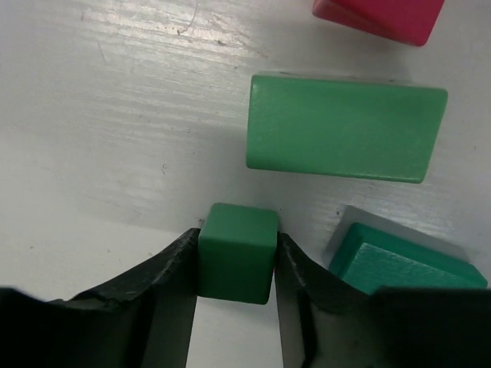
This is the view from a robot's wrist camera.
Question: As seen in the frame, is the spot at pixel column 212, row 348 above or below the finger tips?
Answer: below

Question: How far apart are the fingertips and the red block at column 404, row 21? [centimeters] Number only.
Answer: 10.3

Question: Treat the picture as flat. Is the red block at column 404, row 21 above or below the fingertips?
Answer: above

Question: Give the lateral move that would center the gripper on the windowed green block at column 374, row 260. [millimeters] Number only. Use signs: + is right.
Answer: +58

